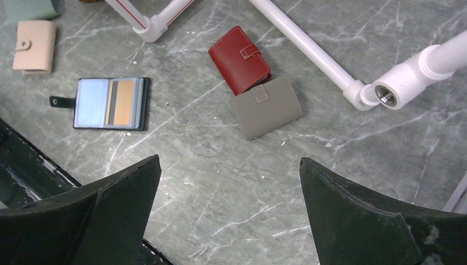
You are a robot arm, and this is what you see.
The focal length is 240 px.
In the real world, how wide is the grey wallet at (266, 107)? 102 millimeters.
the red wallet at (244, 68) how wide 77 millimeters.
What distance separates the grey wallet at (266, 107) from the camera? 391 millimeters.
